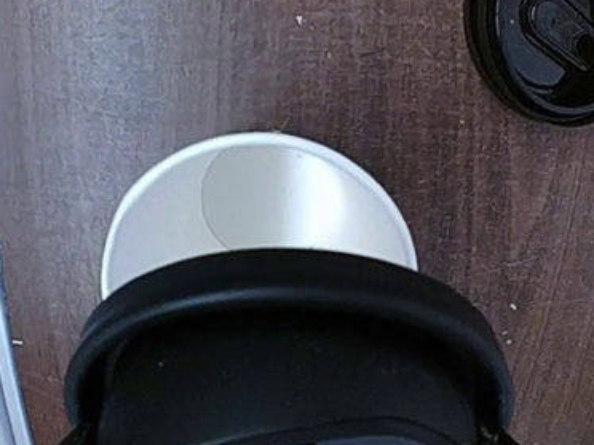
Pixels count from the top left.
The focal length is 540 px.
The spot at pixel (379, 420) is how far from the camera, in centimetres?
7.2 centimetres

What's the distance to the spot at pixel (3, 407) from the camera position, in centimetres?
28.7 centimetres

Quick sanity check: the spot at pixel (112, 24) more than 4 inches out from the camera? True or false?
true

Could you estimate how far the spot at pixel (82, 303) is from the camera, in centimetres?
26.6 centimetres

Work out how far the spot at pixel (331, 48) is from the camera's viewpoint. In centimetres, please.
23.2 centimetres

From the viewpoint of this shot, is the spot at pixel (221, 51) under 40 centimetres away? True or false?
true

